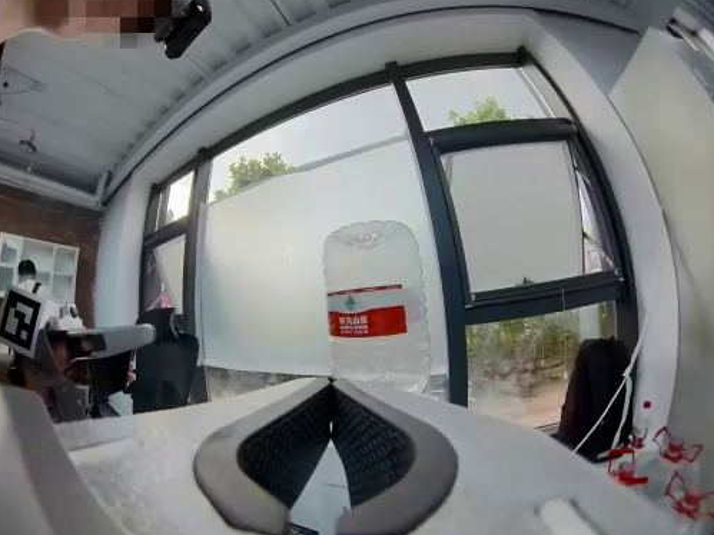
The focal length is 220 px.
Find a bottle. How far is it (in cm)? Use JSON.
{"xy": [372, 263], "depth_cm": 42.3}
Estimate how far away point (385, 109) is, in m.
1.092
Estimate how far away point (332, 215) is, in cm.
112.3
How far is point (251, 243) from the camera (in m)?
1.307
